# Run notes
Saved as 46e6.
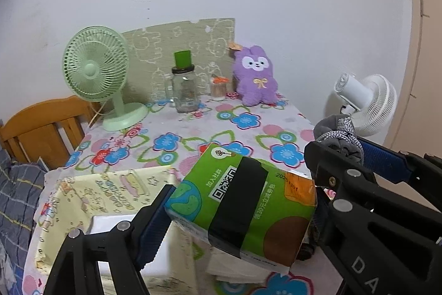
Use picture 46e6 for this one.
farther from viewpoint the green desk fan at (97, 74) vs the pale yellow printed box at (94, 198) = the green desk fan
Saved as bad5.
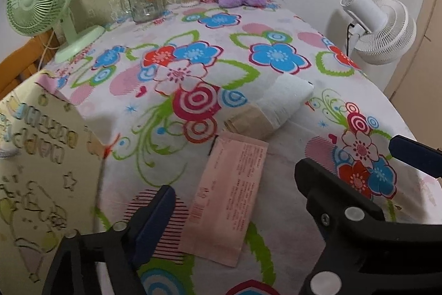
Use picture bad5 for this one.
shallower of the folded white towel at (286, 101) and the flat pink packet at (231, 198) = the flat pink packet
